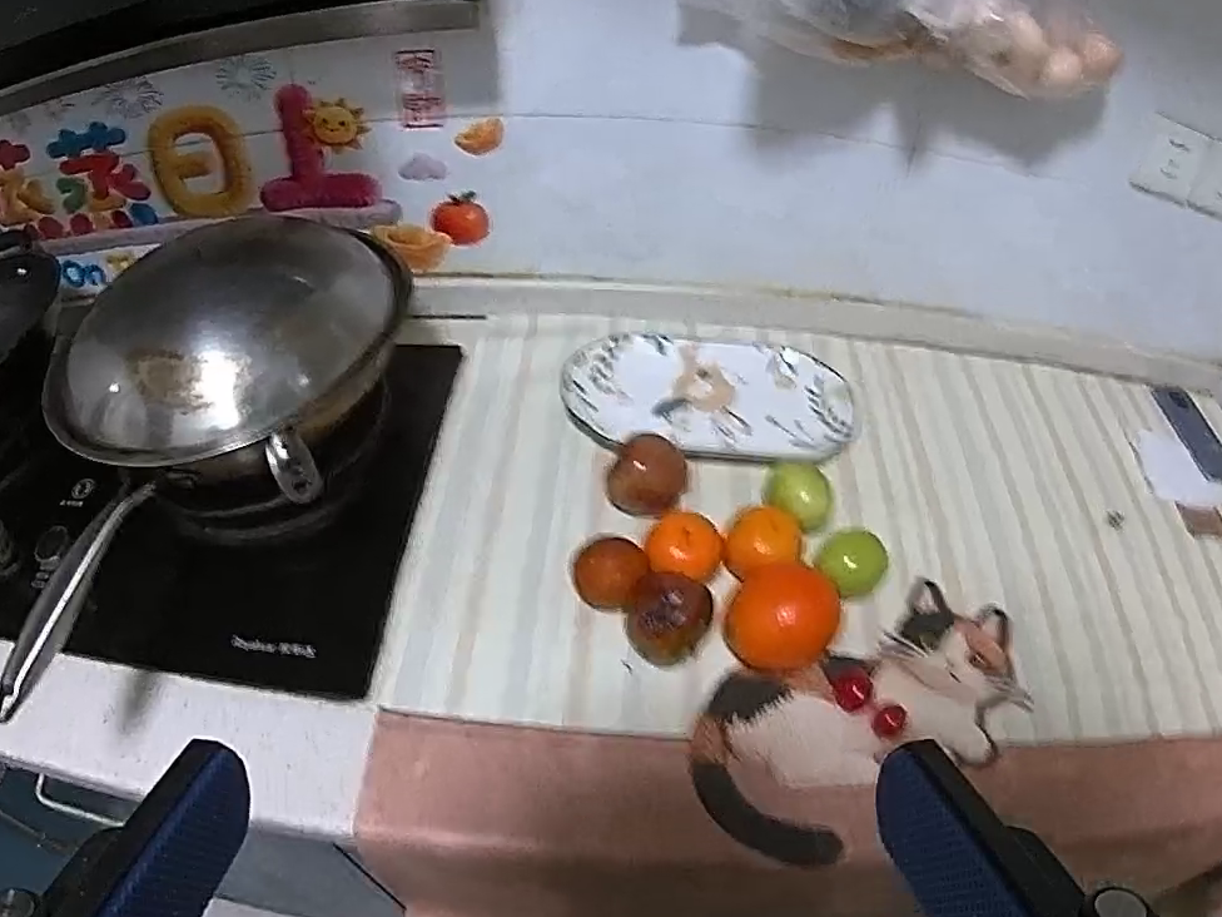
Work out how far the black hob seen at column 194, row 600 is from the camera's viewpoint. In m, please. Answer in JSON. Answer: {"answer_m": 0.575}
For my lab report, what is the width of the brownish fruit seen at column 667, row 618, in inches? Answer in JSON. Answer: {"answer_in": 2.2}
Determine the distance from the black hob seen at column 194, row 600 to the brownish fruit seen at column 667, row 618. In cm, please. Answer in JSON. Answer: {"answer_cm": 37.7}
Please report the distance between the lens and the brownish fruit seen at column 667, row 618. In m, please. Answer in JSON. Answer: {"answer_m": 0.508}
